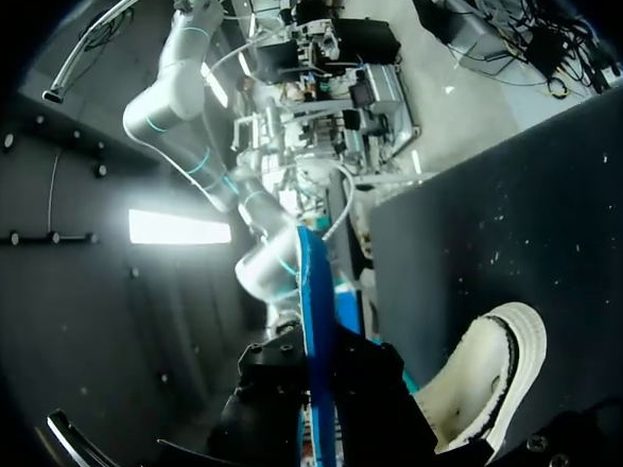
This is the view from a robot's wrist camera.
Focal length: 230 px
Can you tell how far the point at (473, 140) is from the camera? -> 34.7 inches
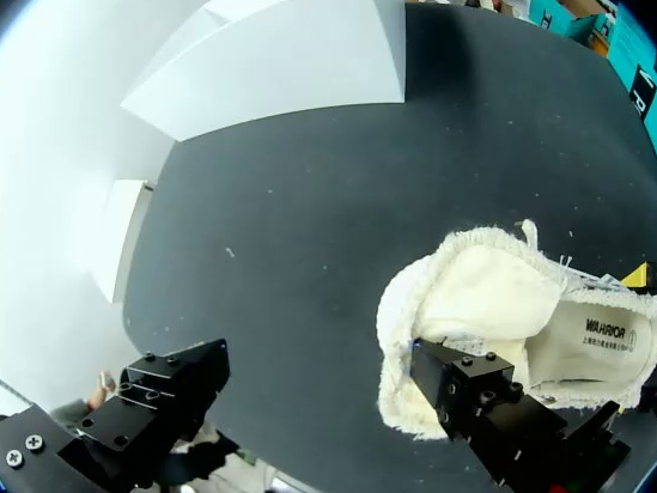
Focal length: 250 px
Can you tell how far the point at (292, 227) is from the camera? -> 9.2 inches
